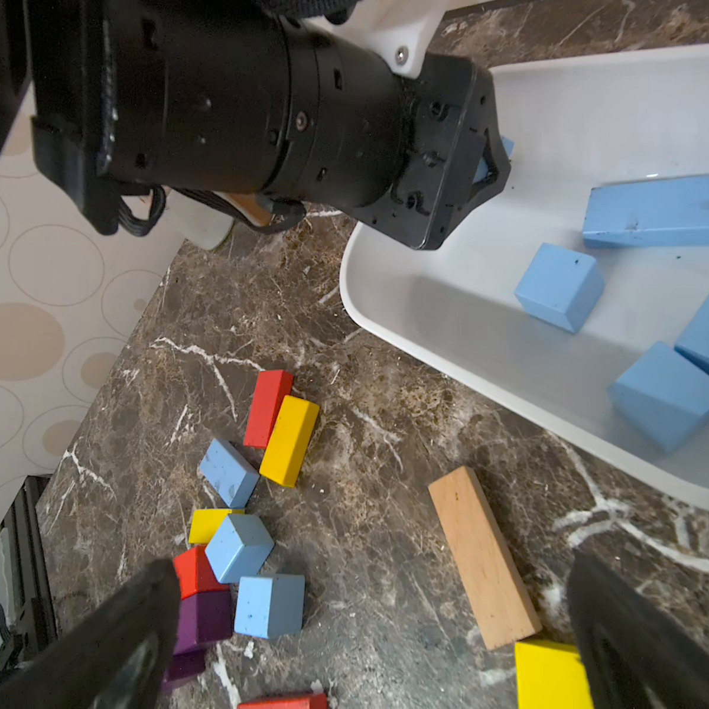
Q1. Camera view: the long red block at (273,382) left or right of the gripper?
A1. For the long red block at (273,382), it's left.

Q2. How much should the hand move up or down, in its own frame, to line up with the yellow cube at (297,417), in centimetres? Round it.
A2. For the arm to point straight at the yellow cube at (297,417), its up/down shift in the tool frame is 9 cm down.

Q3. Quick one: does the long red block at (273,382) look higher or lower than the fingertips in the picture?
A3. In the picture, the long red block at (273,382) appears higher than the fingertips.

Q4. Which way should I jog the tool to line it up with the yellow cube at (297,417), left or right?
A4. Left, judging by the image.

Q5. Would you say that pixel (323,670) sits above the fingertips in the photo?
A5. Nope.

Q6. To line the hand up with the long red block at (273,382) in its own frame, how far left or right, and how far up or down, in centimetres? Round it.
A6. It's 8 cm to the left and 8 cm down in the gripper's frame.

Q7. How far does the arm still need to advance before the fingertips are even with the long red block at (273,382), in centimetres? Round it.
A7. Close to 22 cm.

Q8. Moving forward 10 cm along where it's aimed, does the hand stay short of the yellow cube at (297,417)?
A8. Yep.

